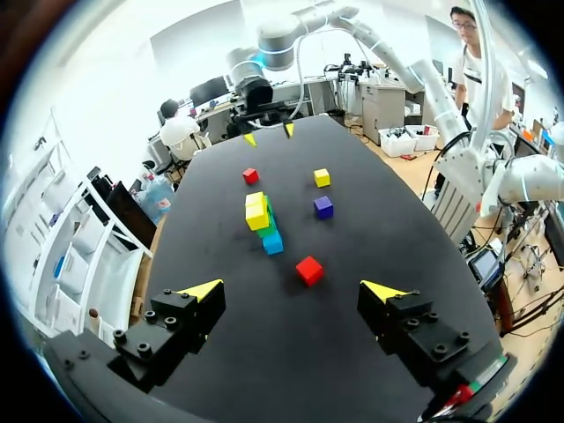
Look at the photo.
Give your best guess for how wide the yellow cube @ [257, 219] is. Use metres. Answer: 0.035 m
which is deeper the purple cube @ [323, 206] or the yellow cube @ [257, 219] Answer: the purple cube
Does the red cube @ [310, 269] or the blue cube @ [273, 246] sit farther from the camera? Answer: the blue cube
